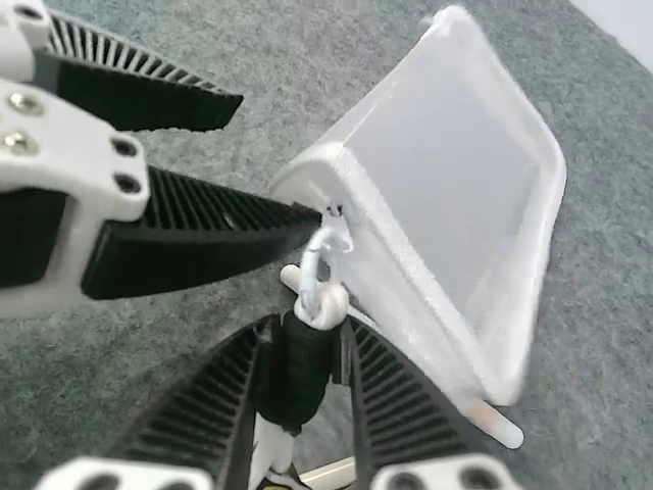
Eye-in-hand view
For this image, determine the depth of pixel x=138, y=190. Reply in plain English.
Pixel x=138, y=190 is at a depth of 3.6 inches.

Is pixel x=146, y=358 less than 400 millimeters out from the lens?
Yep

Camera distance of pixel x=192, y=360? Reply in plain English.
The distance between the lens and pixel x=192, y=360 is 8.5 inches.

